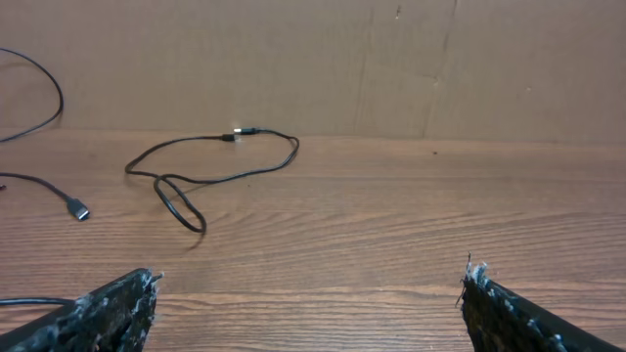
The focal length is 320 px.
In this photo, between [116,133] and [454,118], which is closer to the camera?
[116,133]

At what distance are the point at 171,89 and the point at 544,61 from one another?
2.296 ft

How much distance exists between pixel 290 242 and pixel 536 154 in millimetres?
548

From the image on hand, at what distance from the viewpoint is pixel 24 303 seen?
269 mm

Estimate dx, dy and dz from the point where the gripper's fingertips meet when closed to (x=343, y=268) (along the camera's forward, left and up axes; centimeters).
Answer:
(23.5, -3.2, -6.2)

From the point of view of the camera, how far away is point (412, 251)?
14.10 inches

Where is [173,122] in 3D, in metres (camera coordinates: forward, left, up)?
(0.592, 0.262, 0.101)

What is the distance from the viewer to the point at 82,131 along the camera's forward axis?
0.574 m

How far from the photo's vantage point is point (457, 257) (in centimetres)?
35.5

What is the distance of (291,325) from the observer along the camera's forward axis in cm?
27.0

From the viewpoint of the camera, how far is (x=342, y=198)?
1.448 ft

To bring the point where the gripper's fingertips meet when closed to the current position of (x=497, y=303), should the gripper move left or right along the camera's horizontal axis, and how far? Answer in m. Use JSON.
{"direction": "right", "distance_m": 0.047}

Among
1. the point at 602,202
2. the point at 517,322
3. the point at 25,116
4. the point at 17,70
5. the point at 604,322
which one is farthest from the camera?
the point at 25,116

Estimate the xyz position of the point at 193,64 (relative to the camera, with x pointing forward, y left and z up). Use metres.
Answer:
(0.547, 0.209, 0.195)

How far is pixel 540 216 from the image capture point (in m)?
0.436

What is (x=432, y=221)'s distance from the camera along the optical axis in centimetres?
41.0

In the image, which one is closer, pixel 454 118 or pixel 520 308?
pixel 520 308

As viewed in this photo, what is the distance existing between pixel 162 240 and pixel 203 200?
81 mm

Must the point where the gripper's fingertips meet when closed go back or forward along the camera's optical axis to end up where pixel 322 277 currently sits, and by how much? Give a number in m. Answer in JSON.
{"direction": "forward", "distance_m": 0.223}

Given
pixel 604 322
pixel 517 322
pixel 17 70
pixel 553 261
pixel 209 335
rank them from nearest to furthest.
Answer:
pixel 517 322 < pixel 209 335 < pixel 604 322 < pixel 553 261 < pixel 17 70

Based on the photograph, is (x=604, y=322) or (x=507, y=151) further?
(x=507, y=151)

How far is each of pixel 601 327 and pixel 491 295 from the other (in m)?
0.318

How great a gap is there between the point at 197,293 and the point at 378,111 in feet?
1.532

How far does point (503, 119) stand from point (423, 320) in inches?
21.09

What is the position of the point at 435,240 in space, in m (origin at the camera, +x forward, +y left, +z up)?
(0.378, -0.145, -0.076)

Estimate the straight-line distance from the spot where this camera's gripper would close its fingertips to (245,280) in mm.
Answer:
232

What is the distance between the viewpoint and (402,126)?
640 millimetres
